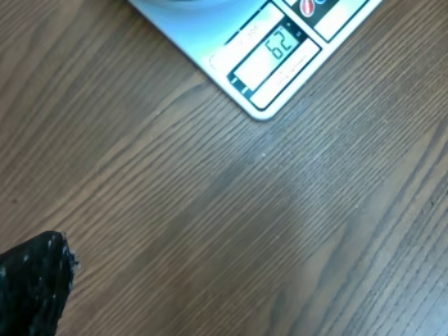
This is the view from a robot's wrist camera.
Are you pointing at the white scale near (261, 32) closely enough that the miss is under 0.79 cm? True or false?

False.

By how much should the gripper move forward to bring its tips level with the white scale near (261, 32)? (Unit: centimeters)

Still 23.7 cm.

